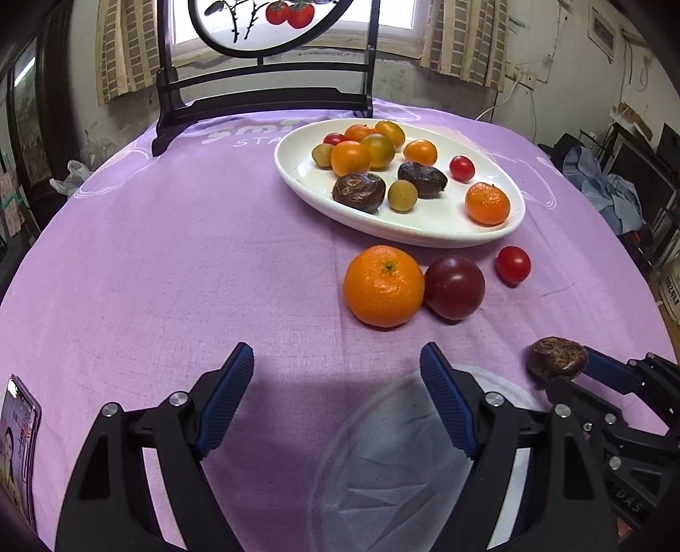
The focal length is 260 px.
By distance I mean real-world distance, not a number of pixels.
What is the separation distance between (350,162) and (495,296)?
0.165 metres

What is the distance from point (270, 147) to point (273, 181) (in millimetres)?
81

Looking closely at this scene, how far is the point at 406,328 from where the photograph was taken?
0.148 meters

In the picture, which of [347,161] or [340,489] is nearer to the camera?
[340,489]

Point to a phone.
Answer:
(18, 441)

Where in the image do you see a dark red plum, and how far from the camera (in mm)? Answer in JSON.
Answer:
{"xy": [454, 287], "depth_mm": 133}

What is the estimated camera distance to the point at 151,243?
0.594 feet

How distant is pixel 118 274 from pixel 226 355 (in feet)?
0.418

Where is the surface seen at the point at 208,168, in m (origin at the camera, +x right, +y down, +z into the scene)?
(-0.149, -0.129, 0.258)

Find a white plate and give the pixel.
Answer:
(293, 170)

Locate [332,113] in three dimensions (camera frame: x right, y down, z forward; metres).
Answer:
(-0.006, -0.285, 0.383)

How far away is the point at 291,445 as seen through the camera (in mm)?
105

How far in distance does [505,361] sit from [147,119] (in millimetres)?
1373

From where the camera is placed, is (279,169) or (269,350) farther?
(279,169)

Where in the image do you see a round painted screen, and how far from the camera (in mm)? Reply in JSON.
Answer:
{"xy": [263, 97], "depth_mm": 340}

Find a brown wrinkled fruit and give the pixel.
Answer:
[556,358]

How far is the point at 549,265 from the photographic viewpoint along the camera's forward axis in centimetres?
19.5

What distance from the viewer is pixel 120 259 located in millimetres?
168

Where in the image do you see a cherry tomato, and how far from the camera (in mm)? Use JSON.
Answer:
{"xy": [513, 264], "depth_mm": 164}

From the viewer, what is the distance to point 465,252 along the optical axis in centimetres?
19.4

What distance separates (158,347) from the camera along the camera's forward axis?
0.421 feet

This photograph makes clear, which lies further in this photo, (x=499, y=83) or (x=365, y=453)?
(x=499, y=83)

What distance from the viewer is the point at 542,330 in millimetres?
150
